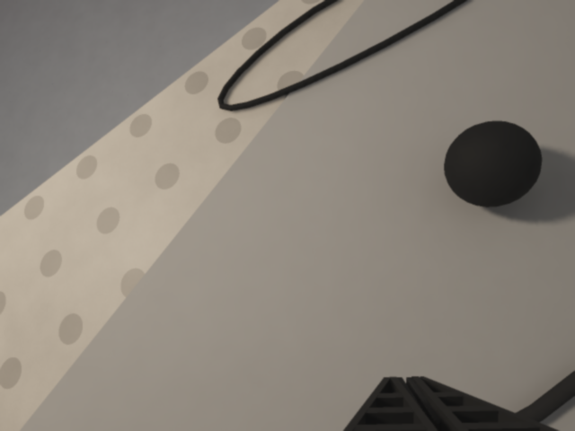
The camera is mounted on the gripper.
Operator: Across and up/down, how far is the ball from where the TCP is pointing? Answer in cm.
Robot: 5.3 centimetres to the right, then 6.8 centimetres up.
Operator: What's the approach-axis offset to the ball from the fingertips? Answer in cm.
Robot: 5.3 centimetres.
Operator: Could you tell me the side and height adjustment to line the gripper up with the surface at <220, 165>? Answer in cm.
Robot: 7.7 centimetres to the left, then 7.4 centimetres up.
